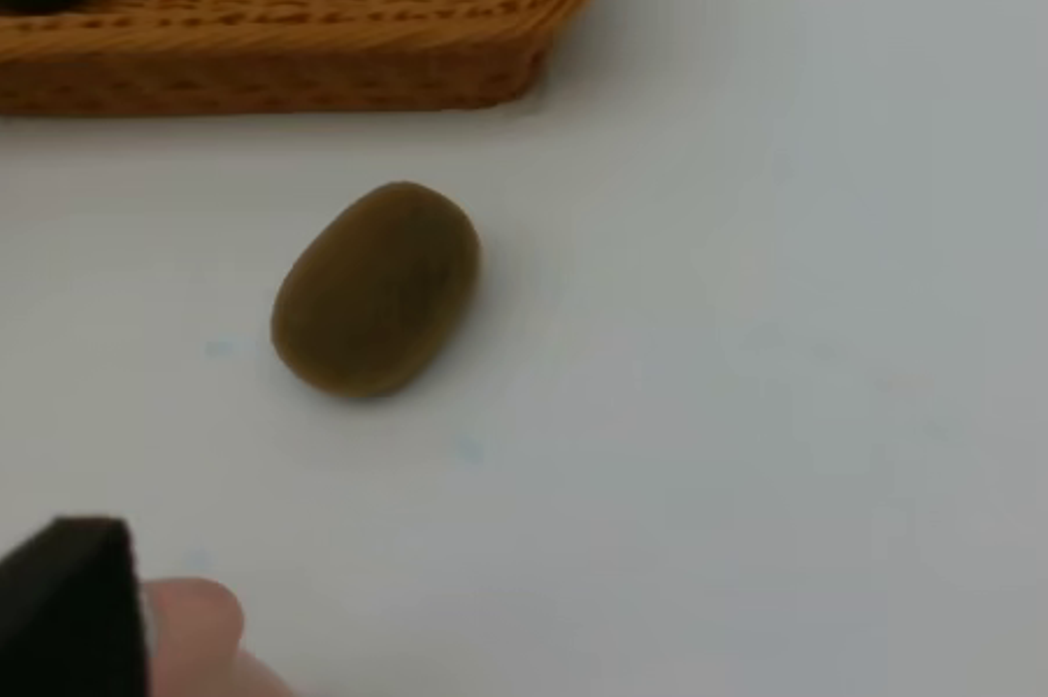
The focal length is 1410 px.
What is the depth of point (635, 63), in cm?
56.7
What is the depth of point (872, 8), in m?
0.578
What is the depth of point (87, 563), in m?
0.102
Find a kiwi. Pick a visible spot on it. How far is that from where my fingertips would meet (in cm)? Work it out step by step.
Where the fingertips would meet: pixel (624, 565), depth: about 12.0 cm
Kiwi: pixel (375, 293), depth: about 45.4 cm
Ahead = object depth - fingertip depth = 45.4 - 12.0 = 33.4 cm
Right of the fingertips: about -7.3 cm
Down from the fingertips: about -0.4 cm
Straight-line distance = sqrt(ahead^2 + right^2 + down^2) = sqrt(33.4^2 + (-7.3)^2 + (-0.4)^2) = 34.2 cm
